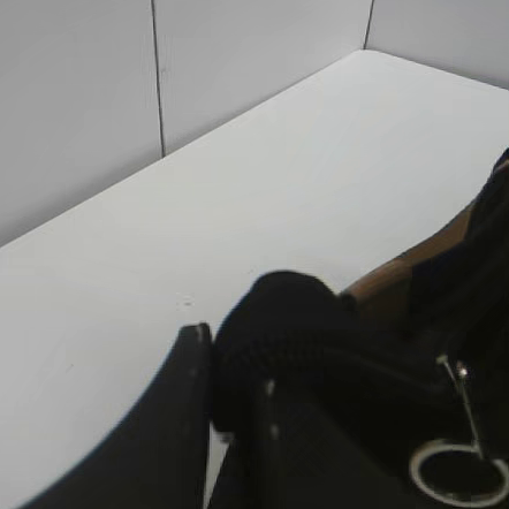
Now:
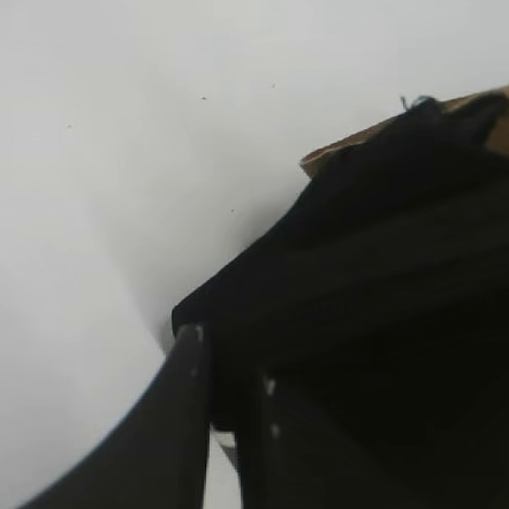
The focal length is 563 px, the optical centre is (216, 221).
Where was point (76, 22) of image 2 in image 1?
[36, 277]
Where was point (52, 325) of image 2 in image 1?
out of view
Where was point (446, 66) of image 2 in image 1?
[370, 217]
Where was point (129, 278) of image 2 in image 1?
out of view
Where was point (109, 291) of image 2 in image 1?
out of view
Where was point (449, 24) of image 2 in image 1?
[362, 181]
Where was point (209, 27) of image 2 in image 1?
[154, 245]
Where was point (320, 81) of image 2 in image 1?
[264, 263]
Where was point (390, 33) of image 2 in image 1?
[314, 204]
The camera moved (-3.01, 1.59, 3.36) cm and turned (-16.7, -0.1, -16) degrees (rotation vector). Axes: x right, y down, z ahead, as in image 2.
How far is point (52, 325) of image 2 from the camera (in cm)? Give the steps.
Same point in image 1: out of view, so can't triangulate
Estimated depth ≈ 28.3 cm
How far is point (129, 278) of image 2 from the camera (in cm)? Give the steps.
Same point in image 1: out of view, so can't triangulate
Estimated depth ≈ 30.6 cm
